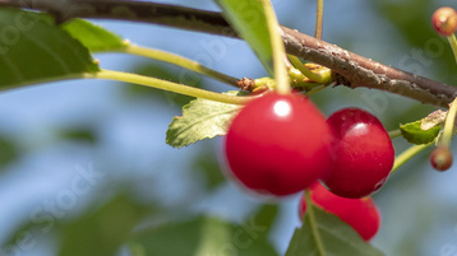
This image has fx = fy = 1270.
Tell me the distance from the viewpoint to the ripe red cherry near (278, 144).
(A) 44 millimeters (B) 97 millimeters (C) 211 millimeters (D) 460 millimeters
(C) 211 millimeters

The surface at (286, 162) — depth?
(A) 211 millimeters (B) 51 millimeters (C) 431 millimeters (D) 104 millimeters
(A) 211 millimeters

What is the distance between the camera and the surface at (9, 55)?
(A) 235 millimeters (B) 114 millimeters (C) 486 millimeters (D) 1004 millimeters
(A) 235 millimeters

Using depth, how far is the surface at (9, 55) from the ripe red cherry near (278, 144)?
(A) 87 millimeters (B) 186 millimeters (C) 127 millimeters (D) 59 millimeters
(D) 59 millimeters

